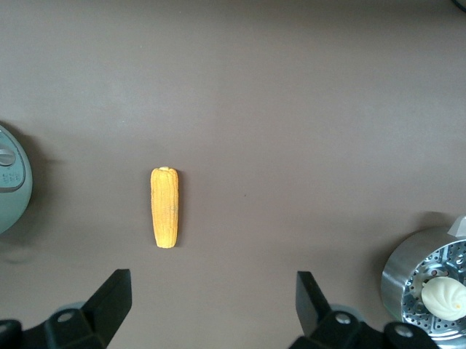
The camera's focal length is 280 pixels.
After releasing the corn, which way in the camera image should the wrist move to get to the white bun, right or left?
right
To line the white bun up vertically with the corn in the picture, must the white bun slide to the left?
yes
